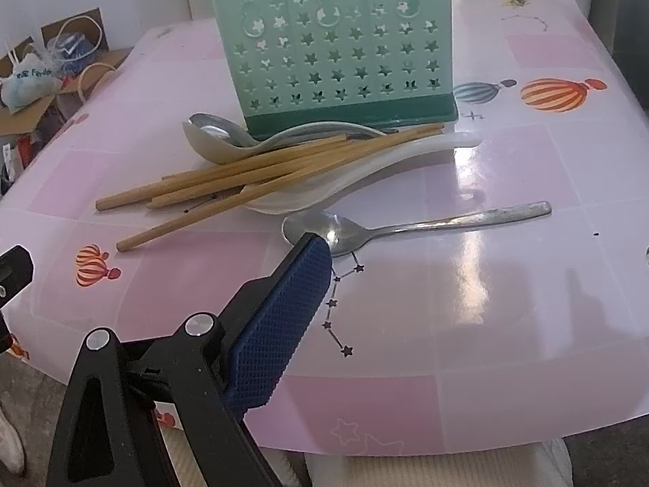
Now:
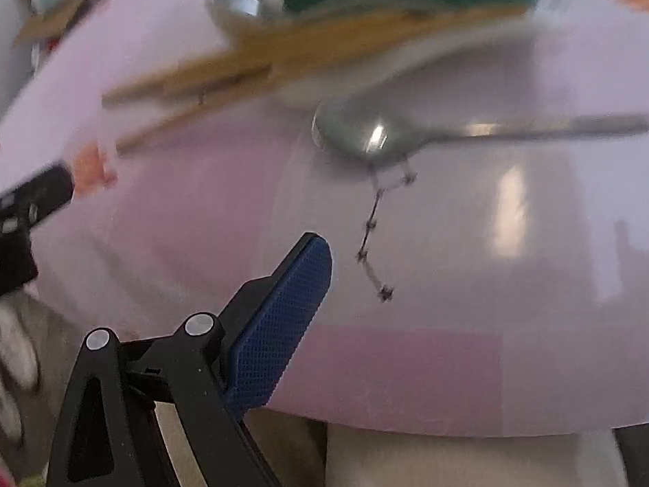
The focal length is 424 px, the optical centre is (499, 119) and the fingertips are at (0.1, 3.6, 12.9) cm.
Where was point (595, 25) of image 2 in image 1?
[508, 129]
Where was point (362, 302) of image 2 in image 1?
[329, 358]
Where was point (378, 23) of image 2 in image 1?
[327, 146]
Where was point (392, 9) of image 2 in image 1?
[337, 134]
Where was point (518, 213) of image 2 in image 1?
[447, 285]
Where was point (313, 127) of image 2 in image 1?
[282, 231]
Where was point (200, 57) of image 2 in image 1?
[182, 176]
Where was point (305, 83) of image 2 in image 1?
[272, 196]
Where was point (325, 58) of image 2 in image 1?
[287, 175]
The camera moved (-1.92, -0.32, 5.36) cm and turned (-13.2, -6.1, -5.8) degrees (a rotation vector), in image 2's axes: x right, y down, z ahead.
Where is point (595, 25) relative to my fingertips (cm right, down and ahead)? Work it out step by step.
Same point in image 1: (508, 129)
Lens distortion: too large to triangulate
Depth by eye ≈ 26.9 cm
Right of the camera ≈ 6.4 cm
Down from the camera ≈ -6.2 cm
Offset = (right, down, depth) - fingertips = (6.4, -6.2, 26.9) - (0.1, 3.6, 12.9) = (6.3, -9.8, 14.0) cm
Between the fingers? no
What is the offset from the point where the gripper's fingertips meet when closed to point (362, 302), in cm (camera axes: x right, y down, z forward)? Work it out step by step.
Same point in image 1: (329, 358)
Lens distortion: too large to triangulate
Depth by eye ≈ 14.0 cm
Right of the camera ≈ -5.0 cm
Down from the camera ≈ 6.7 cm
Offset = (right, down, depth) - fingertips = (-5.0, 6.7, 14.0) - (0.1, 3.6, 12.9) = (-5.1, 3.1, 1.1) cm
Between the fingers? no
